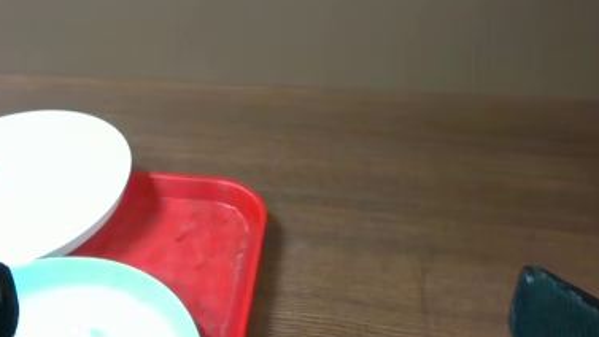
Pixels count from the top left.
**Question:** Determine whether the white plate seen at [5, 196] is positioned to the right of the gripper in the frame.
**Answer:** No.

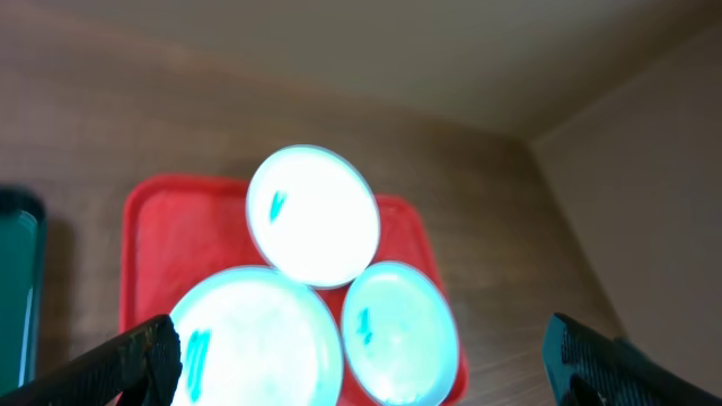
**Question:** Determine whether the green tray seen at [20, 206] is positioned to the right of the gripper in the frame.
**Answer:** No.

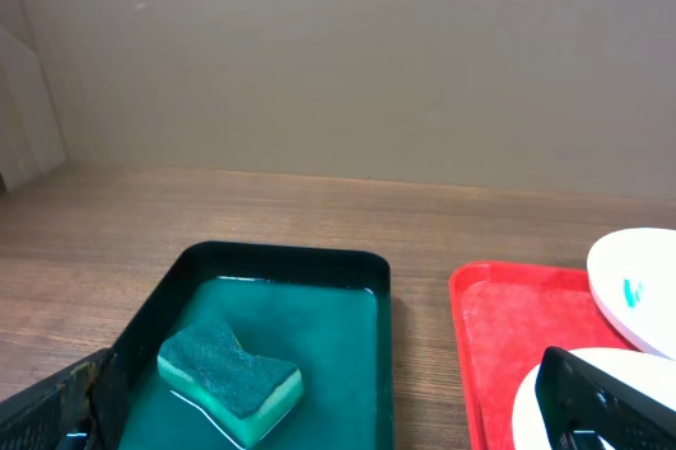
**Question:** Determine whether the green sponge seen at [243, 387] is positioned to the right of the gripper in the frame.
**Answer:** No.

